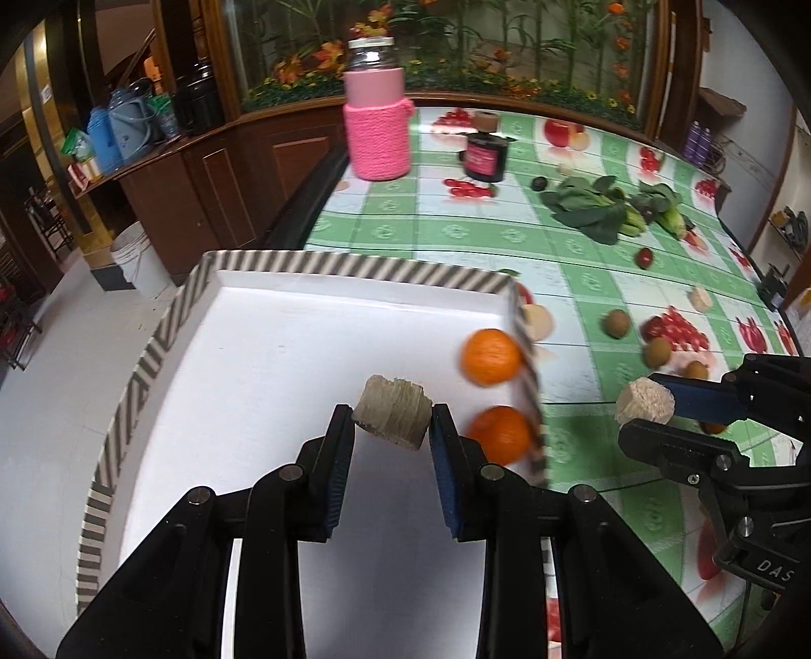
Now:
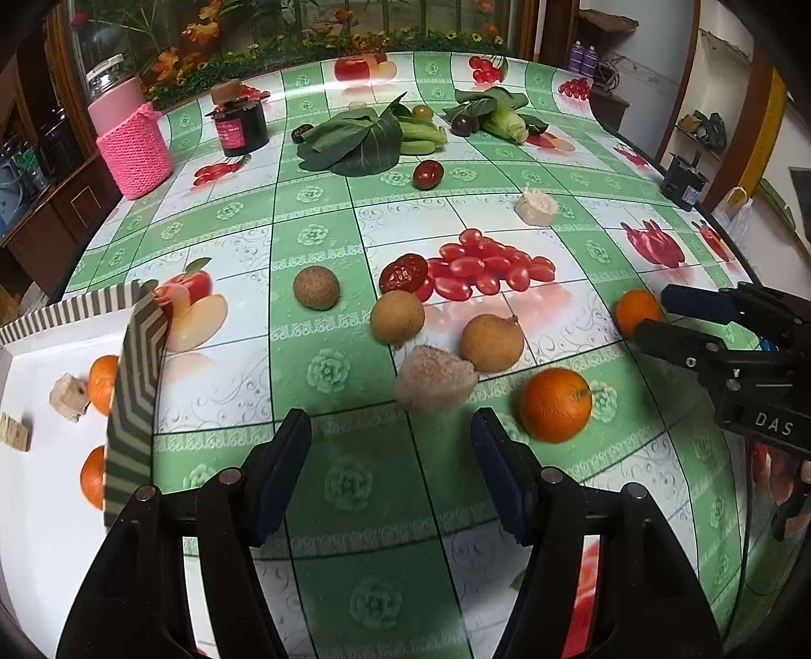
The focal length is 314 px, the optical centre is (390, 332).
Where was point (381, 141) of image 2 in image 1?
[614, 220]
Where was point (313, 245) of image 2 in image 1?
[595, 290]
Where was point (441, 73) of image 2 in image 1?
[619, 155]
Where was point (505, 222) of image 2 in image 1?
[684, 305]
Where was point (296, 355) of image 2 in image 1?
[607, 363]
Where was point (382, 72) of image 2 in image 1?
[578, 141]
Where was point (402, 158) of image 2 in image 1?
[619, 236]
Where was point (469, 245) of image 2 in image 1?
[673, 317]
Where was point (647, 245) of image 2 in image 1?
[748, 336]
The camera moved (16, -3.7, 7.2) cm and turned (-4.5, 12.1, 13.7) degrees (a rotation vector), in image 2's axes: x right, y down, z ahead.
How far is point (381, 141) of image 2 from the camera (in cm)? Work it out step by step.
In image 1: (614, 220)
Lens distortion: too large to triangulate
Depth by eye ≈ 22.7 cm
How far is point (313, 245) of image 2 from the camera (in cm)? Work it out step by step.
In image 1: (595, 290)
Lens distortion: too large to triangulate
Depth by eye ≈ 18.5 cm
